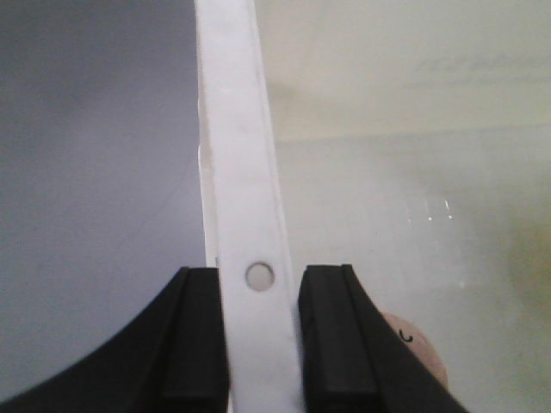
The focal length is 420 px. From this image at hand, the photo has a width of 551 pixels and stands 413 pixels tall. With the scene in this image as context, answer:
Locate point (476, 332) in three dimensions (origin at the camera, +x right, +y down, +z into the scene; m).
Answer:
(0.155, 0.107, 0.316)

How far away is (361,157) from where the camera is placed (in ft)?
1.151

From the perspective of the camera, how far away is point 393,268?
0.324 meters

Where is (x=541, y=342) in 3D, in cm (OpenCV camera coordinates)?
(20.4, 11.5, 31.6)

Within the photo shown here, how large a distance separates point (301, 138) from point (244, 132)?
0.804 feet

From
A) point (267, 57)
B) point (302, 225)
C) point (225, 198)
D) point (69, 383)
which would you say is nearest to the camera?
point (69, 383)

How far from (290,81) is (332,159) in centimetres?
9.9

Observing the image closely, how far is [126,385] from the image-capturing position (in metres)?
0.065

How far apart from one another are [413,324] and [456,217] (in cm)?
9.8

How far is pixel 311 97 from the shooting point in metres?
0.291

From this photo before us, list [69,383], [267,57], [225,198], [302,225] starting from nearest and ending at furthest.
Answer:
[69,383] → [225,198] → [267,57] → [302,225]

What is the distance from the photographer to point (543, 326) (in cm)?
32.2

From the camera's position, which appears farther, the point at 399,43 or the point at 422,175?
the point at 422,175

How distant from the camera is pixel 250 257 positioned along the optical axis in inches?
3.54

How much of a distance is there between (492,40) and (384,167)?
0.124m

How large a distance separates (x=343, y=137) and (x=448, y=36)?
0.397 feet

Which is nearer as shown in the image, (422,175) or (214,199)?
(214,199)

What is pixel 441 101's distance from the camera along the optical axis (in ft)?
1.055

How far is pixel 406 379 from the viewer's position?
0.234 ft

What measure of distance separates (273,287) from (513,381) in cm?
29.8

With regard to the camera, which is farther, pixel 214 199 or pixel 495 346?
pixel 495 346

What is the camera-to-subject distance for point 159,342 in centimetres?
7.7

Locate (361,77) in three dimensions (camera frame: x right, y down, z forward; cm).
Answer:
(6.2, -7.2, 27.7)
